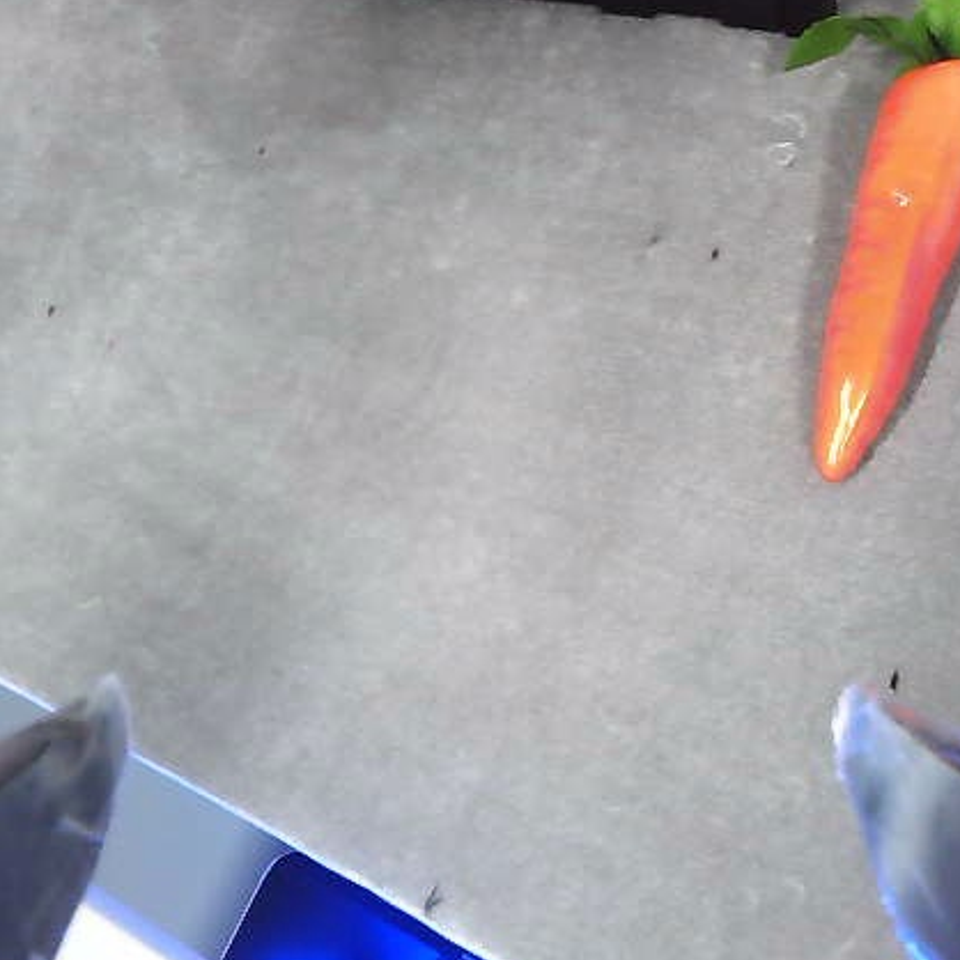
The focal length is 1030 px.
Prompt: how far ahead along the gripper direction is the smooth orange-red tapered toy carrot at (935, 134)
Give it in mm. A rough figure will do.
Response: about 236 millimetres

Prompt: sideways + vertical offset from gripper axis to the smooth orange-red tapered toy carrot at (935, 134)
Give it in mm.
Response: 142 millimetres to the right, 66 millimetres up

